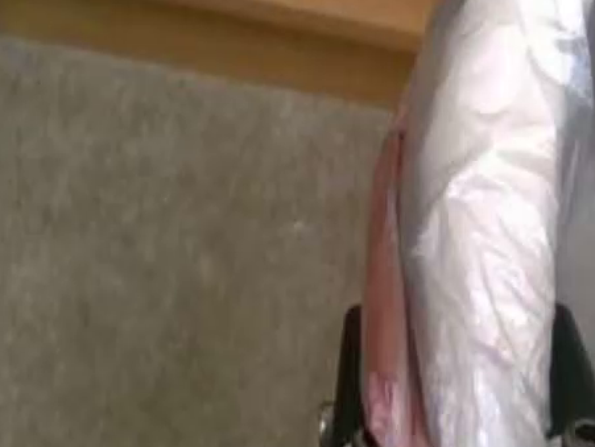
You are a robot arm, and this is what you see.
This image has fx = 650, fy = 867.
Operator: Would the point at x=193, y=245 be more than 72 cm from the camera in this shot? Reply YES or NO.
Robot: NO
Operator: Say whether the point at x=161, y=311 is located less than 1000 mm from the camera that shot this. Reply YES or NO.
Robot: YES
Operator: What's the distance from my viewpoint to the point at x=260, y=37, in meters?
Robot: approximately 0.459 m
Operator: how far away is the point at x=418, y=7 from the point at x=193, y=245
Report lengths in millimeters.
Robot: approximately 195 mm
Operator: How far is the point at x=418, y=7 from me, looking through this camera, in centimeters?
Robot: approximately 44.5 cm
